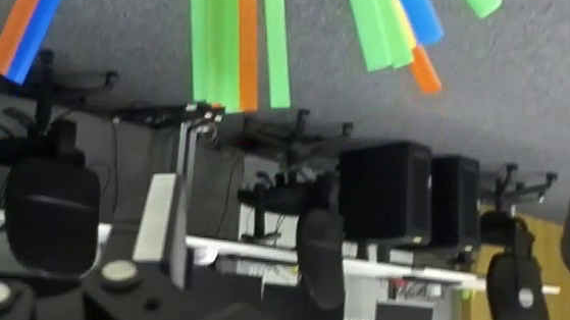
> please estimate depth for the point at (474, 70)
300.5 centimeters
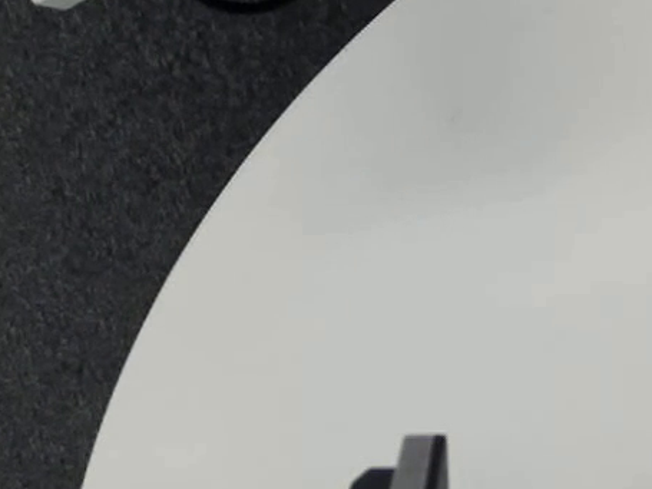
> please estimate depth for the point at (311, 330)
54.3 centimeters
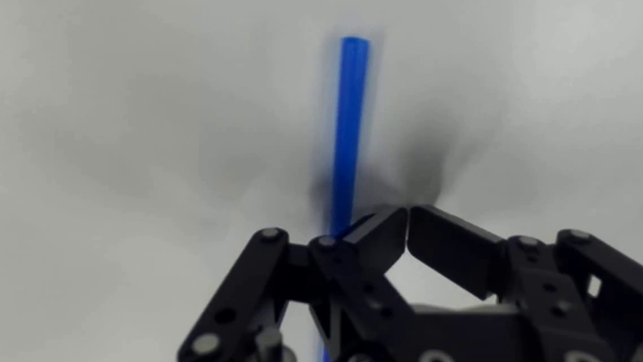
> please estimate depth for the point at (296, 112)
13.0 centimeters
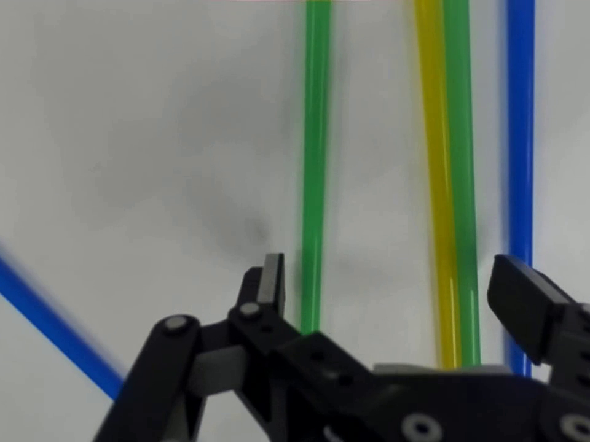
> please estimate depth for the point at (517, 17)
13.7 centimeters
